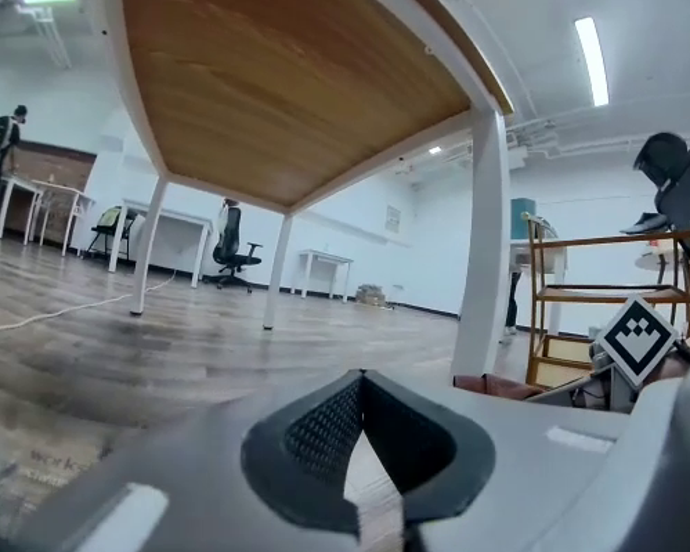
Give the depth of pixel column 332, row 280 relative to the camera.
3.92 m.

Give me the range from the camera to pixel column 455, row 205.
3.92 m.

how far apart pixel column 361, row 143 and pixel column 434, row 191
4.66 m.

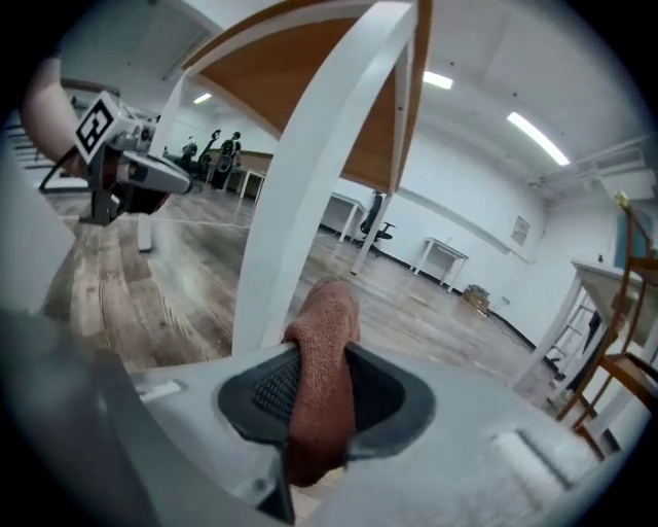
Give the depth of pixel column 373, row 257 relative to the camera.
2.52 m.

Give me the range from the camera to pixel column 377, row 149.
0.60 m.

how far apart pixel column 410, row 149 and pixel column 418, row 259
2.32 m.

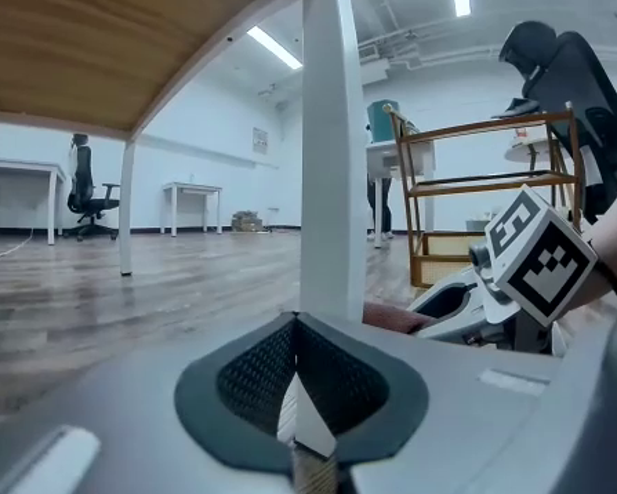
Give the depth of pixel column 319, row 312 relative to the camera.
0.20 m.

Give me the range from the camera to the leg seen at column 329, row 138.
0.17 m.

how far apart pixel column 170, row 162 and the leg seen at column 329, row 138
3.52 m.

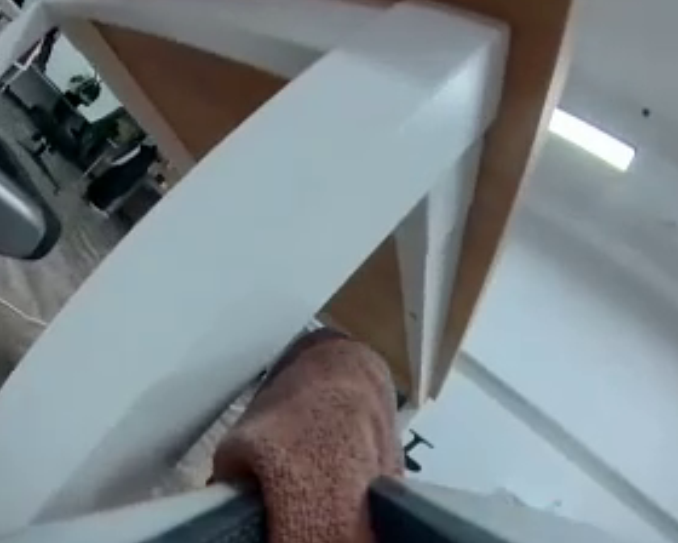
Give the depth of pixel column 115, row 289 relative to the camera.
0.10 m.

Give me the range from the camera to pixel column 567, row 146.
2.84 m.

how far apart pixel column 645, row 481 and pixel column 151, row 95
4.01 m.

